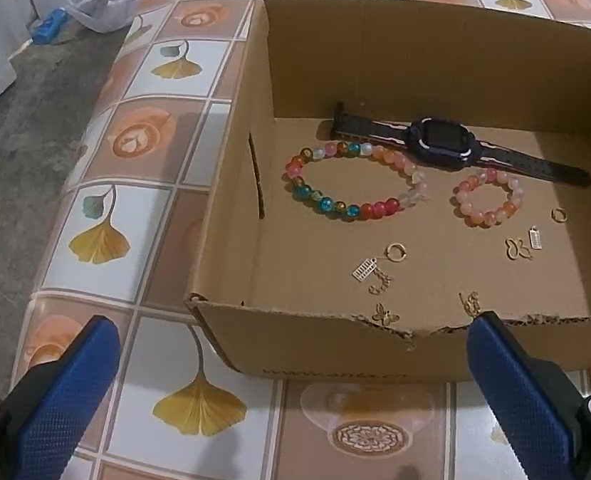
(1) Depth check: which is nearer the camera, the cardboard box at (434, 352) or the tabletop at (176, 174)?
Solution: The cardboard box
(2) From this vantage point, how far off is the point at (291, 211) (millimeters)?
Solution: 304 mm
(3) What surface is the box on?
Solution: A tile-patterned surface with leaf designs
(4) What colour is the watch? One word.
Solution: Black
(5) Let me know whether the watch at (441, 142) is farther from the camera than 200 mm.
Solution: Yes
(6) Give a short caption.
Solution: An open box holds a watch, beaded bracelets and small gold-coloured jewellery pieces.
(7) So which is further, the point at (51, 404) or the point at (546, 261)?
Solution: The point at (546, 261)
